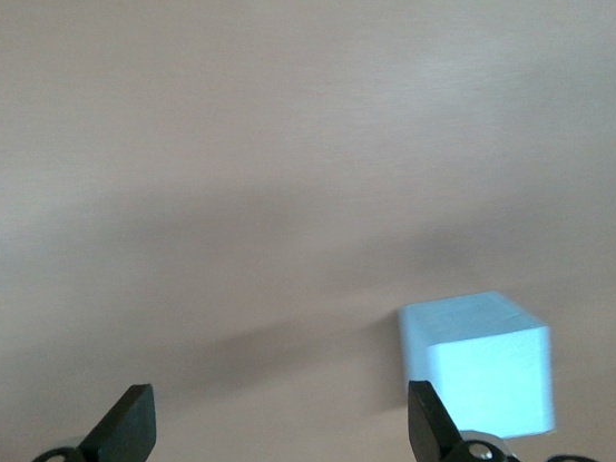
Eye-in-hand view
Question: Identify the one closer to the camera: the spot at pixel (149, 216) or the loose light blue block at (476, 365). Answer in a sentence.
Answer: The loose light blue block at (476, 365) is closer.

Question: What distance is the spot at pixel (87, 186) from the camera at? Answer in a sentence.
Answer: I'd say 25.6 cm.

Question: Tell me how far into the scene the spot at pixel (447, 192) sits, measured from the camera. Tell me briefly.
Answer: Approximately 26.4 cm.

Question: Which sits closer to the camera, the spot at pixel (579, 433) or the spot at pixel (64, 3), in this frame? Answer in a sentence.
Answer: The spot at pixel (64, 3) is closer.

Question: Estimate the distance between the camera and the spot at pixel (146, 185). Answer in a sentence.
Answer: It's roughly 25.7 cm from the lens.

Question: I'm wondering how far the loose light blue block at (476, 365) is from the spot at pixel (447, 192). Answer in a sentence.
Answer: I'd say 10.3 cm.

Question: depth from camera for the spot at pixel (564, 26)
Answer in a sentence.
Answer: The depth is 25.1 cm.

